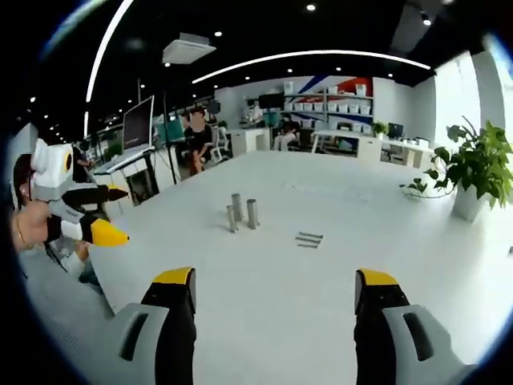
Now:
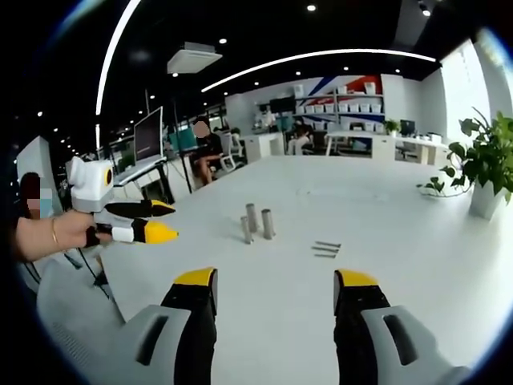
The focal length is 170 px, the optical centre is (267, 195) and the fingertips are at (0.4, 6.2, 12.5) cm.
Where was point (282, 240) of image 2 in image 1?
[266, 230]
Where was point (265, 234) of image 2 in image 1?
[250, 224]
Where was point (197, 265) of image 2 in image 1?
[179, 260]
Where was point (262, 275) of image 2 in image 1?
[246, 263]
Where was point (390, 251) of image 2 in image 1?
[372, 245]
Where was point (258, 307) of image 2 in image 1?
[242, 295]
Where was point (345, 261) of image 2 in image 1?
[328, 252]
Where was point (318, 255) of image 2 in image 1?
[301, 245]
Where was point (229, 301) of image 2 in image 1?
[213, 290]
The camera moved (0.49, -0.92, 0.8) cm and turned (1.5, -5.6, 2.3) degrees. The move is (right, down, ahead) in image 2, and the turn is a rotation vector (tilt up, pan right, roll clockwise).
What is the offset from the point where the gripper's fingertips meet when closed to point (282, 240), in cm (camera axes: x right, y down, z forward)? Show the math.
Match in image 1: (266, 230)
Lens distortion: small
Without the rotation = (266, 230) rotated by (-1.5, 5.6, -2.3) degrees = (284, 235)
Disparity in y = 235 − 240 = -5 px, too small to triangulate
Estimated depth ≈ 34.6 cm
Right of the camera ≈ 3.1 cm
Down from the camera ≈ 9.4 cm
Offset = (right, down, depth) − fingertips = (3.1, 9.4, 34.6) − (0.4, 6.2, 12.5) = (2.7, 3.2, 22.1) cm
Between the fingers? no
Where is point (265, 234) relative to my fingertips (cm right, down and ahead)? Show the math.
Match in image 1: (250, 224)
Lens distortion: small
Without the rotation = (250, 224) rotated by (-1.5, 5.6, -2.3) degrees = (268, 229)
Disparity in y = 229 − 234 = -5 px, too small to triangulate
Estimated depth ≈ 35.3 cm
Right of the camera ≈ -0.4 cm
Down from the camera ≈ 8.3 cm
Offset = (right, down, depth) − fingertips = (-0.4, 8.3, 35.3) − (0.4, 6.2, 12.5) = (-0.8, 2.1, 22.8) cm
Between the fingers? no
